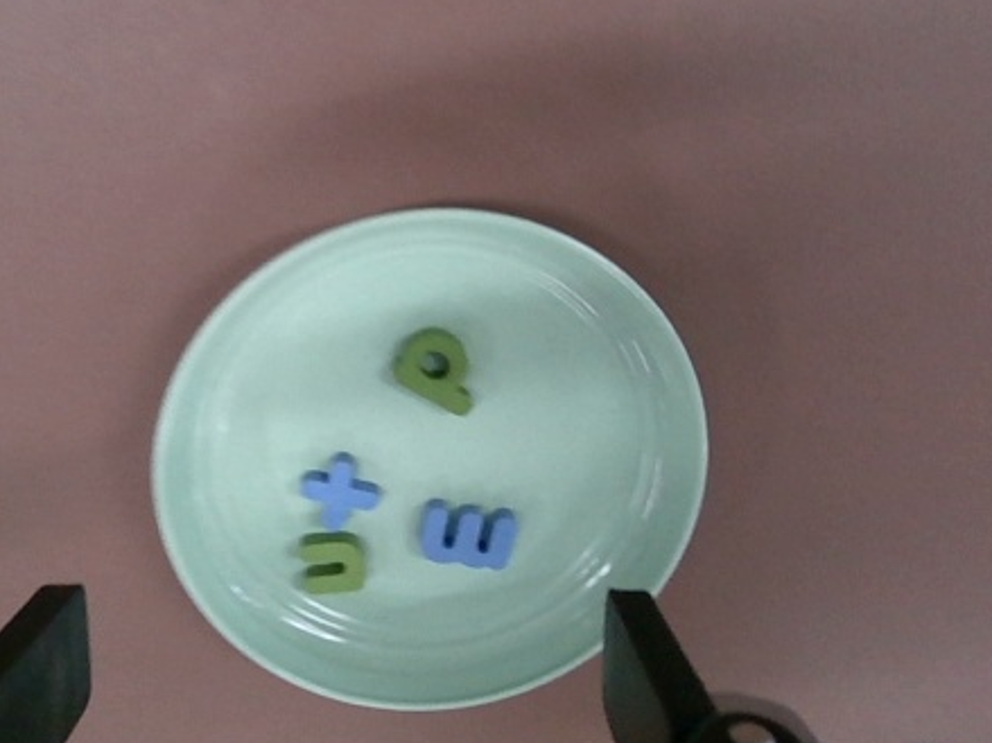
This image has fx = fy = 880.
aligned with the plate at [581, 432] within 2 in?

Nope.

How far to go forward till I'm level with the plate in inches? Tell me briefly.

Close to 6.9 in.

